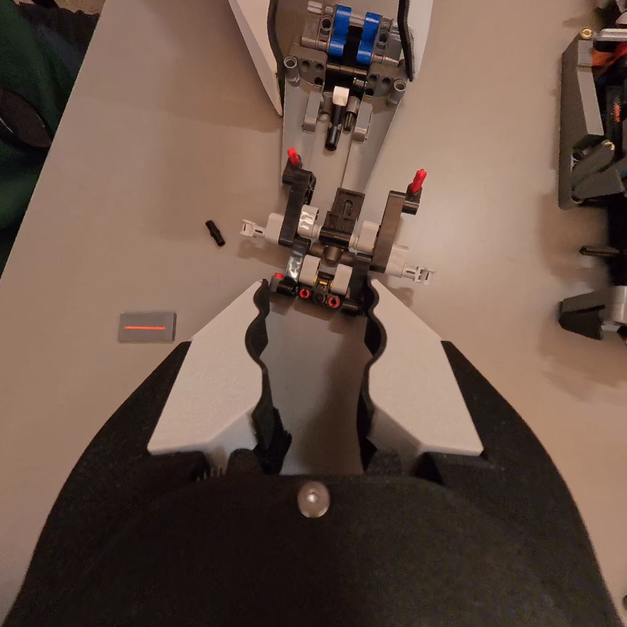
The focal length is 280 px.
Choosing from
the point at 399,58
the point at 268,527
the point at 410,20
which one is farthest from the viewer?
the point at 399,58

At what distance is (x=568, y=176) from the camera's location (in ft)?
0.481

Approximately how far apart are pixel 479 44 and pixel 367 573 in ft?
0.854

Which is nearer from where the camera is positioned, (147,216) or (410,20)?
(410,20)

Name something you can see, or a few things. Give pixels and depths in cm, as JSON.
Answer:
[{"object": "wedge", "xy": [344, 120], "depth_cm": 16.4}, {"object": "black frame assembly", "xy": [329, 241], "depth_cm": 14.1}, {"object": "loose black pin", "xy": [215, 233], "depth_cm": 16.1}]

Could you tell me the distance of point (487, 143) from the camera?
0.160 meters

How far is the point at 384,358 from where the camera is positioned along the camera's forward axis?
85mm

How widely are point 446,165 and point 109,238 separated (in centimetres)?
20.9

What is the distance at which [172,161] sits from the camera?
0.576ft

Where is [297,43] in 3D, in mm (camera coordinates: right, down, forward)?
(-9, -156, 157)

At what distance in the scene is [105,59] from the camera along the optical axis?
0.620 feet

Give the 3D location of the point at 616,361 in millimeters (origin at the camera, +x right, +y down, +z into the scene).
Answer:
(155, 24, 140)

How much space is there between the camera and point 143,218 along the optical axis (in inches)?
6.78

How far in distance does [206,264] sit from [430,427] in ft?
0.480

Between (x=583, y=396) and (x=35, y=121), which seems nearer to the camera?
(x=583, y=396)

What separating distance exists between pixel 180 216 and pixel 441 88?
0.179 m

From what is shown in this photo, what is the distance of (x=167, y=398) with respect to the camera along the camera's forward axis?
0.239ft

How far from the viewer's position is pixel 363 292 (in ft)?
0.469
